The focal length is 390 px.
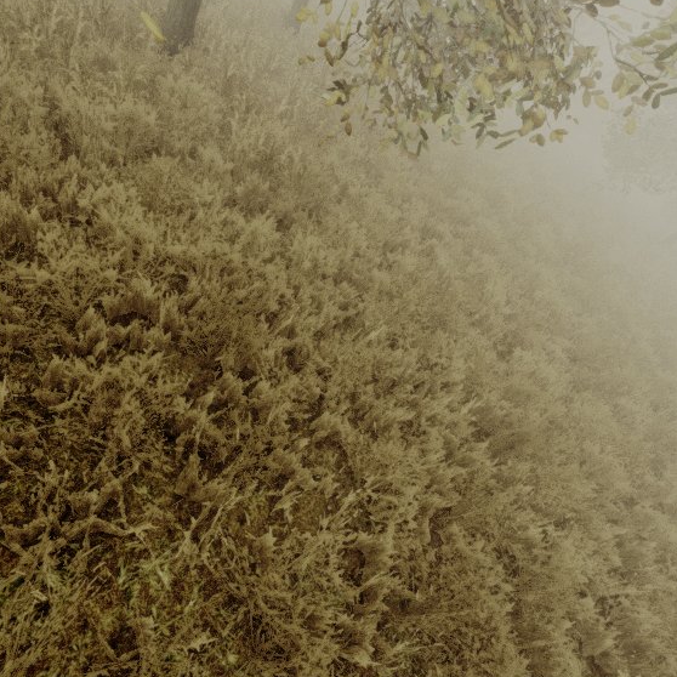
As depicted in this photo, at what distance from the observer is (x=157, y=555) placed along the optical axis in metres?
2.34

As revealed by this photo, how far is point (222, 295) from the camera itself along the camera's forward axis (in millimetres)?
2934

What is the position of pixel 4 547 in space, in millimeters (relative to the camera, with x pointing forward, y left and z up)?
(2017, 1762, -1095)

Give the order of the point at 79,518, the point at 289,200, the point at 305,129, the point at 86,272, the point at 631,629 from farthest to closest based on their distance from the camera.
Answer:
the point at 305,129 → the point at 289,200 → the point at 631,629 → the point at 86,272 → the point at 79,518

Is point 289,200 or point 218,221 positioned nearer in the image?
point 218,221

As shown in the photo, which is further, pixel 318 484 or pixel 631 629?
pixel 631 629

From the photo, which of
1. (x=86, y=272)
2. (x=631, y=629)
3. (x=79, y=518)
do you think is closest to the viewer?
(x=79, y=518)

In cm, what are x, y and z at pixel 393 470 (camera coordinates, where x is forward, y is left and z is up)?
(315, -43, -103)

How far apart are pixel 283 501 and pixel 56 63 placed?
5.14 meters

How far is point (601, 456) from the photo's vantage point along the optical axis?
14.7 feet

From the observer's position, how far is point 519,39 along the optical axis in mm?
3137

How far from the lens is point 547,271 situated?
7.07 m

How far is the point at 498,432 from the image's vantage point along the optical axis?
14.5ft

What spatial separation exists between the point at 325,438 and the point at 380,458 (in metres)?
0.57

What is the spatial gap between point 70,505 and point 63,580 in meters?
0.38

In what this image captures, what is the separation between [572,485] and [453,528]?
151 centimetres

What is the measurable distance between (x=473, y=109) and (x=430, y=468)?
11.7 ft

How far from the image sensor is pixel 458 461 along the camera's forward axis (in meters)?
3.92

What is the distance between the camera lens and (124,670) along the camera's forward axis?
2.01 metres

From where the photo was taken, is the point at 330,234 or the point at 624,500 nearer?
the point at 330,234

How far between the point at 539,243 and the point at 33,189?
8666 mm

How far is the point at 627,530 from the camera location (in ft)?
14.5

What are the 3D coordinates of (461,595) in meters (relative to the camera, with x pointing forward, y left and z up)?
(2.60, -0.78, -1.62)
